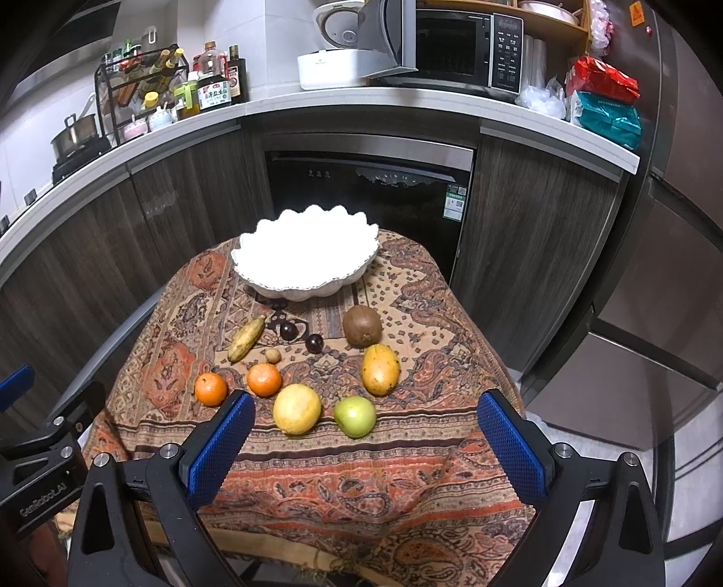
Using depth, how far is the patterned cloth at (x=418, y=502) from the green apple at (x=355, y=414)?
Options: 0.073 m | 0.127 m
0.127 m
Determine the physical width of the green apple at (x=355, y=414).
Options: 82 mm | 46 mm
46 mm
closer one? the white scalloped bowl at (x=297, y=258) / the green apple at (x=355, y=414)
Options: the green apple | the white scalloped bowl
the green apple
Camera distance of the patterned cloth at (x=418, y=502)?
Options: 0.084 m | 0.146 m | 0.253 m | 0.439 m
0.253 m
